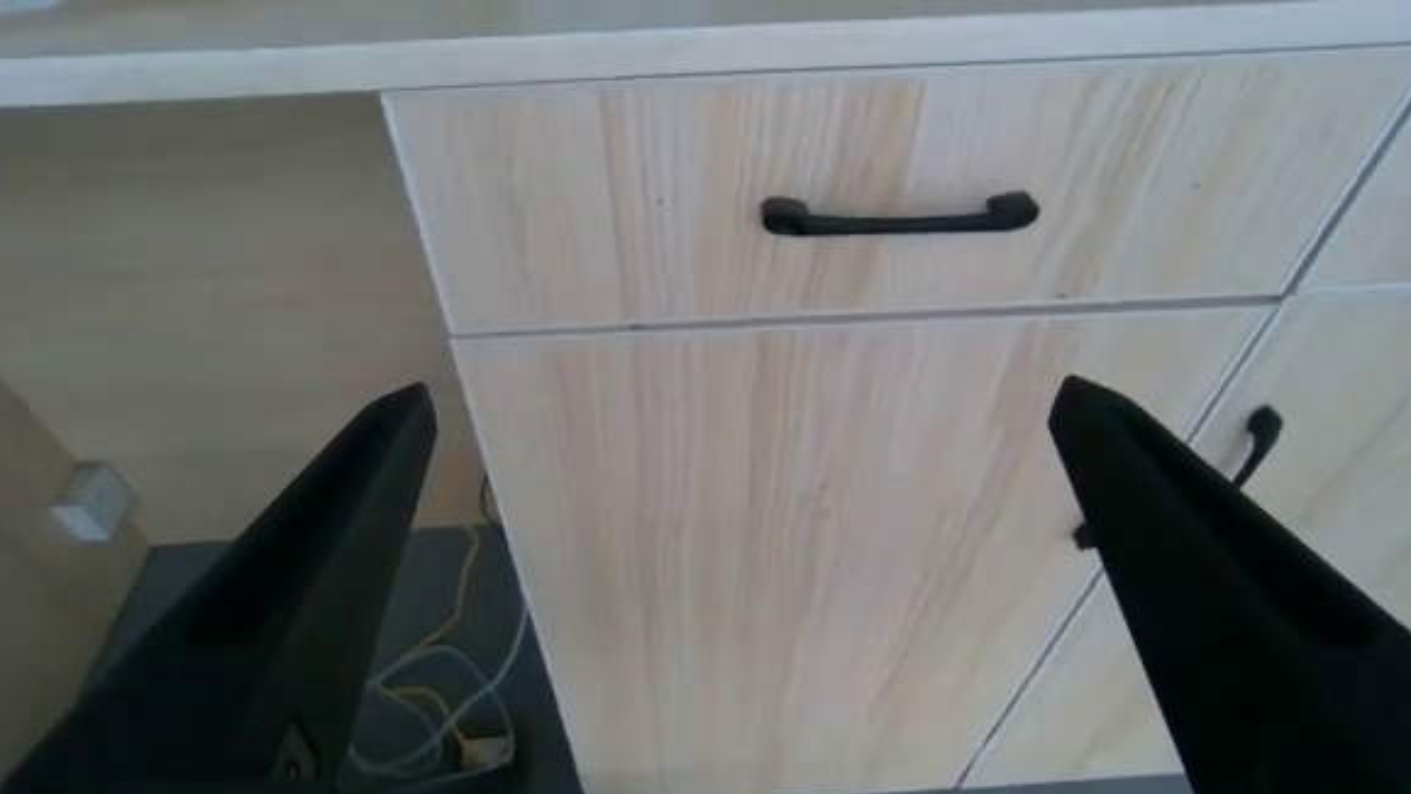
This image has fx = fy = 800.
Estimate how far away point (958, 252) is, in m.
0.410
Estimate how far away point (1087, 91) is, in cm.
34.6
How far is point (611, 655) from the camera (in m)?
0.738
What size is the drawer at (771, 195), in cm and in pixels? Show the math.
Real span ≈ 46.3 cm
Edge pixels: (421, 212), (1355, 169)
Span in the image = √((1355 − 421)² + (212 − 169)²) = 935 px
